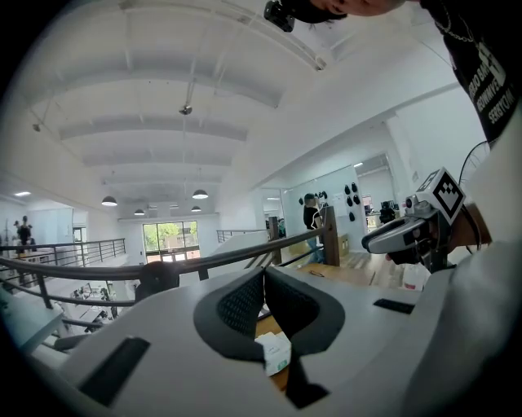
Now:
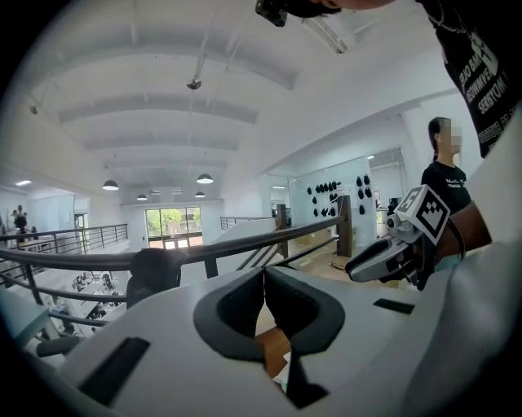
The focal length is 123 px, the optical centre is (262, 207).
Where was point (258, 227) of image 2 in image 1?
[252, 239]
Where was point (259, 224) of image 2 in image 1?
[254, 236]
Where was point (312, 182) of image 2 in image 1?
[303, 192]
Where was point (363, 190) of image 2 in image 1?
[351, 198]
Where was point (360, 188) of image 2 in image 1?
[348, 196]
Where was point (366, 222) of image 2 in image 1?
[357, 228]
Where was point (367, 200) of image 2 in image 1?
[356, 207]
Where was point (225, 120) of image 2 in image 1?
[217, 139]
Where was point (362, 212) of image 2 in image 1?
[352, 219]
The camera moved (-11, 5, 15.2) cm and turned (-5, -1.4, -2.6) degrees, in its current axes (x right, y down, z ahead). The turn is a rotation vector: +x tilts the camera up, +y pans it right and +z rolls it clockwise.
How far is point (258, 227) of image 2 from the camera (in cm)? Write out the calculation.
Same point in image 1: (252, 239)
Lens distortion: small
Corrected for the turn = (252, 239) rotated by (5, 1.4, 2.6) degrees = (254, 227)
Disparity in x = 254 - 258 = -4 px, too small to triangulate
Estimated depth ≈ 240.1 cm
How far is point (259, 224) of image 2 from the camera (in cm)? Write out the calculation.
Same point in image 1: (254, 236)
Lens distortion: small
Corrected for the turn = (254, 236) rotated by (5, 1.4, 2.6) degrees = (256, 225)
Disparity in x = 256 - 259 = -3 px, too small to triangulate
Estimated depth ≈ 244.2 cm
